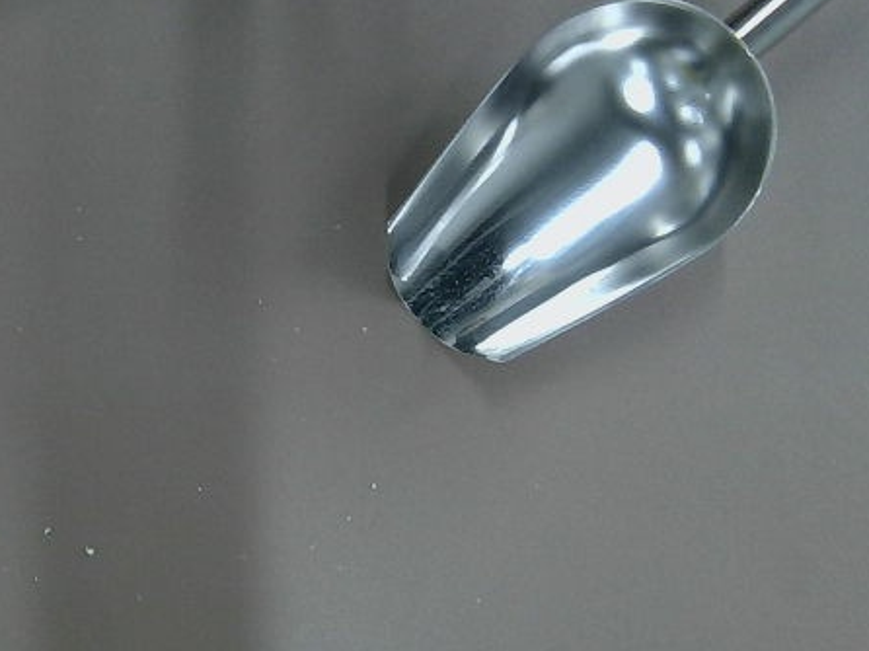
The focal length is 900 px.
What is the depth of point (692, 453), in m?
0.363
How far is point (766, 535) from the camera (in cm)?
36.2
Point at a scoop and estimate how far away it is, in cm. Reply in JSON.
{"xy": [585, 176], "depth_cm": 34.3}
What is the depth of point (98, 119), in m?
0.370
